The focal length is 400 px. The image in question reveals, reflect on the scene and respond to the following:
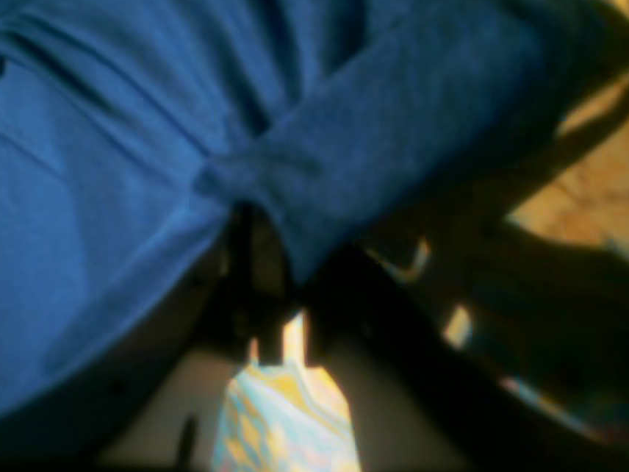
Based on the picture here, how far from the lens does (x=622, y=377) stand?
0.104 meters

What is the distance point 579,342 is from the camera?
0.355 feet

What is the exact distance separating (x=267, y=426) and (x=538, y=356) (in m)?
0.127

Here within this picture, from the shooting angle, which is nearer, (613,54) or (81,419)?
(81,419)

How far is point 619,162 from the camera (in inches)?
3.98

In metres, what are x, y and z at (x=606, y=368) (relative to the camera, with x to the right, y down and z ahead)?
(0.073, 0.034, 0.106)

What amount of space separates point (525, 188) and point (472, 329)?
0.139ft

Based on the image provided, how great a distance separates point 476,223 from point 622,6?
2.34 inches

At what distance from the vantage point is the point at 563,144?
0.105 m

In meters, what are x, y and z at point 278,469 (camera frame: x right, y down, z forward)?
(-0.018, 0.113, 0.191)

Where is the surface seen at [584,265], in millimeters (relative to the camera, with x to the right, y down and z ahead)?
(68, 7, 106)

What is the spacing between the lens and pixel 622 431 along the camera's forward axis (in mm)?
104

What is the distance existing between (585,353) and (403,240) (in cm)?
5.5

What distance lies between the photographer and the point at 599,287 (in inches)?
4.14

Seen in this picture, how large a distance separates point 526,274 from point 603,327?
0.021 meters

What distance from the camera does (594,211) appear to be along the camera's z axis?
4.12 inches

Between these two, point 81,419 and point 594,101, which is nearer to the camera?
point 81,419

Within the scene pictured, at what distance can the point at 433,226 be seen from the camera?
0.123 meters

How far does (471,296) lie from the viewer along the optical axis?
12.1 centimetres

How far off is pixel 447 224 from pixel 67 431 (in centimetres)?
10.5
